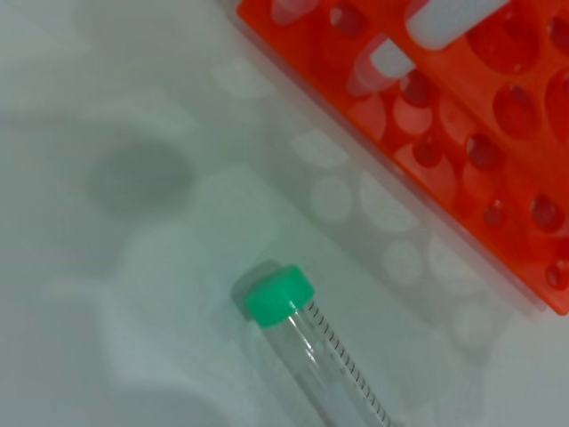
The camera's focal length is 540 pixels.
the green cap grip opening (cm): 2.1
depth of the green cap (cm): 16.3
